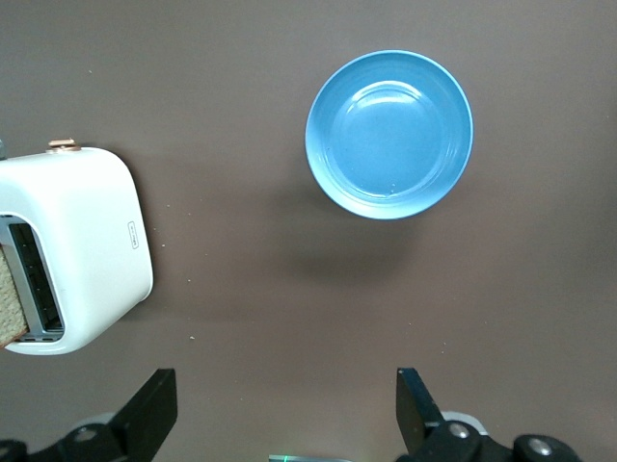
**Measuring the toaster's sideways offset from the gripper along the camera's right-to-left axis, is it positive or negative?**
Positive

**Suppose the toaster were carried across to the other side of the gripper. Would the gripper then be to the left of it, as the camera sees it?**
Yes

